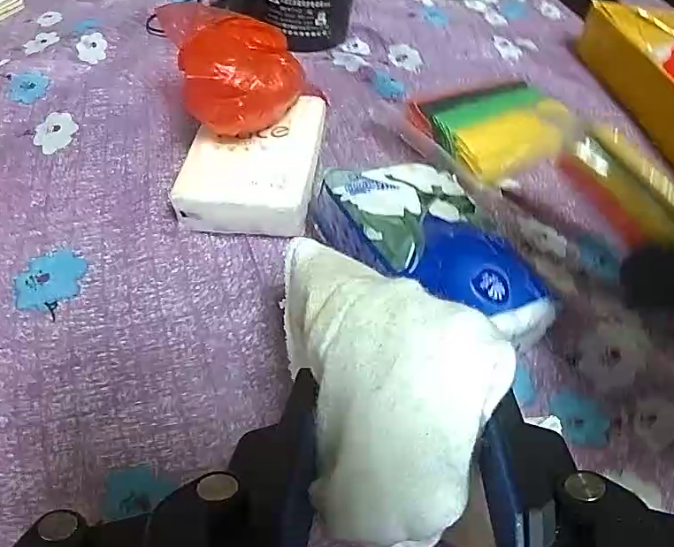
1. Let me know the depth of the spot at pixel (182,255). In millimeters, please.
Maybe 183 millimetres.
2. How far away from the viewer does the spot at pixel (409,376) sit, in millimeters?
96 millimetres from the camera.
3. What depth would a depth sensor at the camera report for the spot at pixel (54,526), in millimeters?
Estimated at 69 millimetres.
